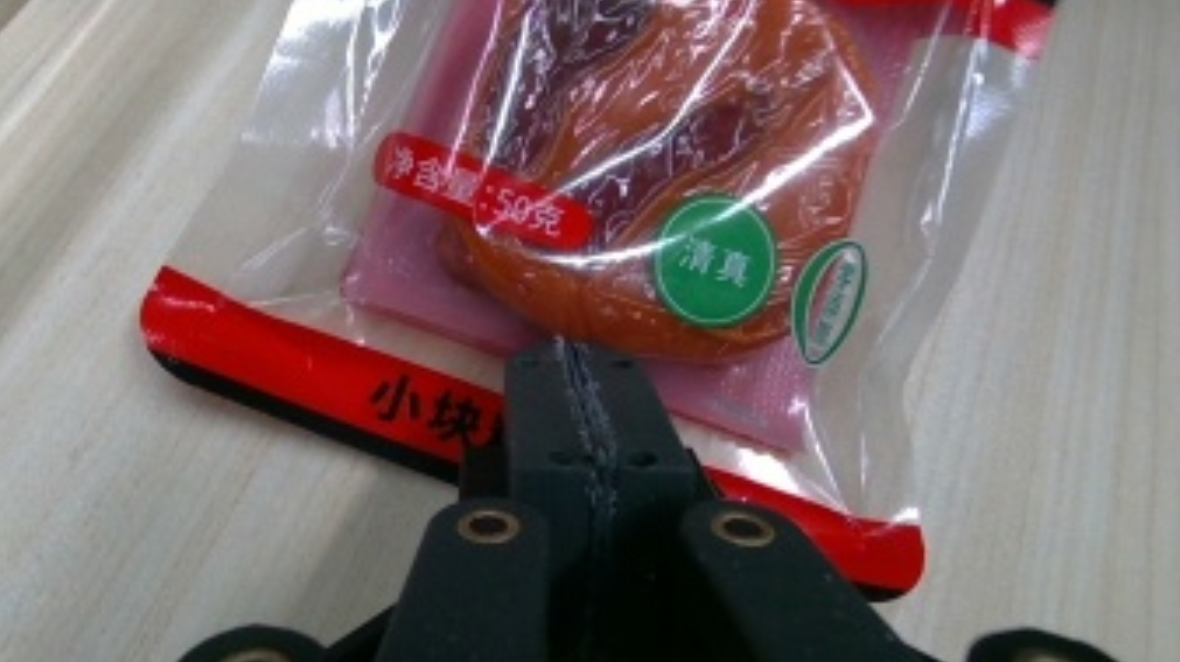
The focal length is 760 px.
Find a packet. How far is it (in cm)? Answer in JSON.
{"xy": [639, 145], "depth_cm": 10.7}
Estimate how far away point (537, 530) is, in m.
0.066
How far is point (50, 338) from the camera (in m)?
0.108
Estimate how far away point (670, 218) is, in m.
0.106
